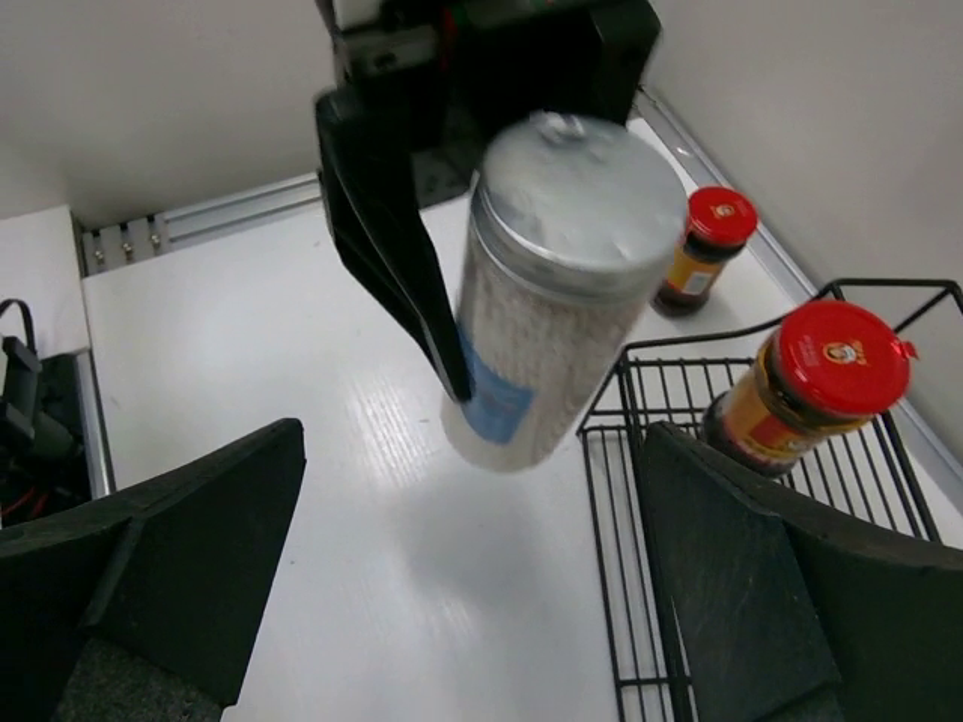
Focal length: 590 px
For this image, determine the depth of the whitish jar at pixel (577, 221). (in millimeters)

157 millimeters.

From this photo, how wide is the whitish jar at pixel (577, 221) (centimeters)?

5.3 centimeters.

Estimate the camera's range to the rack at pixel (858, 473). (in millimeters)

563 millimeters.

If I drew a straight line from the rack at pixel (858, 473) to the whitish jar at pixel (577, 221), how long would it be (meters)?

0.543 meters.

